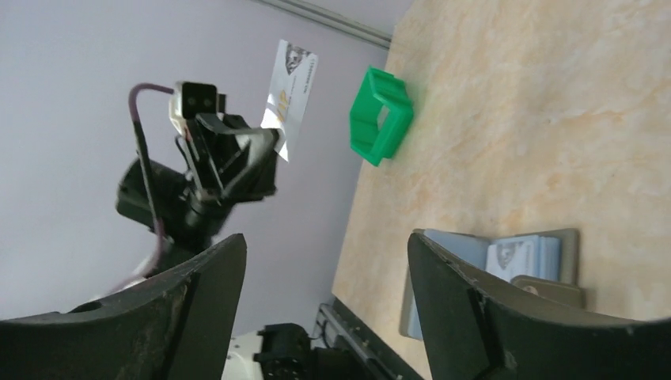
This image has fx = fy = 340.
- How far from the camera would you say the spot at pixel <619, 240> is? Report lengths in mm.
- About 210 mm.
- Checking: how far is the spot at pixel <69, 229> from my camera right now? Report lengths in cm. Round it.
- About 74 cm.
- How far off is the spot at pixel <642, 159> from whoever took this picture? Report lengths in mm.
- About 209 mm.
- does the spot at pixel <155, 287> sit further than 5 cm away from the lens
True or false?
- True.
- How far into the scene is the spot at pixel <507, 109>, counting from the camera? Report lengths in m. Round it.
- About 0.35 m.
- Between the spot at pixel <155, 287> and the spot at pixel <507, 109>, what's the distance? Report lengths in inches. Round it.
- About 14 in.
